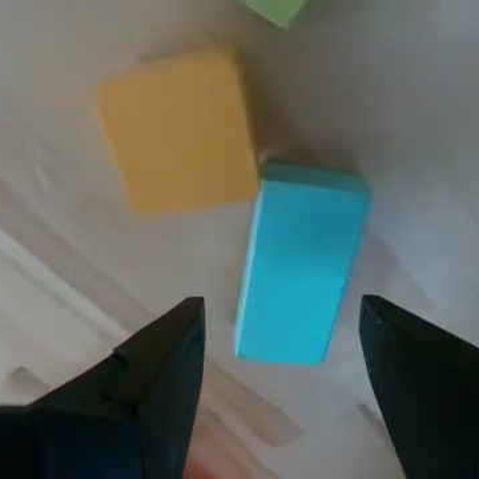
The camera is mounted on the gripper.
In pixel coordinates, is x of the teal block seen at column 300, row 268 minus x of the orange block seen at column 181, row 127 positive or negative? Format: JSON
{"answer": "positive"}
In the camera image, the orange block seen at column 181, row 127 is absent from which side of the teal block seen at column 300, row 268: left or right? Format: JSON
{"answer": "right"}
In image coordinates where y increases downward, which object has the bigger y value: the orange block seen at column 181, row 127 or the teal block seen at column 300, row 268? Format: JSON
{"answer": "the teal block"}
